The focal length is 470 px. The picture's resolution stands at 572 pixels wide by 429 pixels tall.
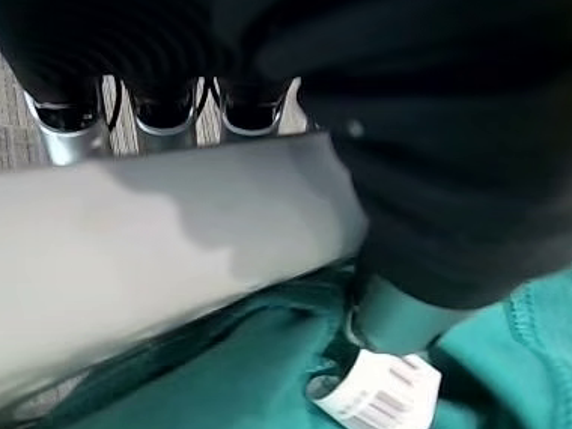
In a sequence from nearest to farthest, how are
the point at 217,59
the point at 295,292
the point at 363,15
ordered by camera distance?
the point at 363,15 < the point at 217,59 < the point at 295,292

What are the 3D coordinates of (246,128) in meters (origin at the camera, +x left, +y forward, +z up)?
(0.011, 0.129, 0.022)

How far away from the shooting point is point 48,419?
0.083 meters

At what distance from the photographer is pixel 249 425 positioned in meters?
0.083

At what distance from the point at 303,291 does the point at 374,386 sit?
27mm

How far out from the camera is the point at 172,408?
0.269ft

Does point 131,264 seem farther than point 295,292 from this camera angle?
No

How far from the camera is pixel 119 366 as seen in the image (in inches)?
3.44

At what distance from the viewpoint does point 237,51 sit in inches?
2.94

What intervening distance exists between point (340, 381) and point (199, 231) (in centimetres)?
5.1

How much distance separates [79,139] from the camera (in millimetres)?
110

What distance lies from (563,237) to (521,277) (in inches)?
0.46

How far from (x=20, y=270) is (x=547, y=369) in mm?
125

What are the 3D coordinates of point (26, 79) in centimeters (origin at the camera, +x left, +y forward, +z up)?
(4.9, 8.8, 2.6)

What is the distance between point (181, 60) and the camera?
85 millimetres

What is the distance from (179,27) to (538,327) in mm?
114

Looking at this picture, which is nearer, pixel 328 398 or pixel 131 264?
pixel 131 264

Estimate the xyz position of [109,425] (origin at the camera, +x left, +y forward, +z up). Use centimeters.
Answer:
(3.1, 7.7, -3.8)

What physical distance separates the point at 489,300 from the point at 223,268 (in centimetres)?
4.9

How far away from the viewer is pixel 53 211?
71 mm

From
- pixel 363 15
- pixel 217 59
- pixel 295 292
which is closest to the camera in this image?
pixel 363 15

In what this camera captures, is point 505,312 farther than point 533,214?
Yes

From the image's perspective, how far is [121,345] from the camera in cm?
7.9
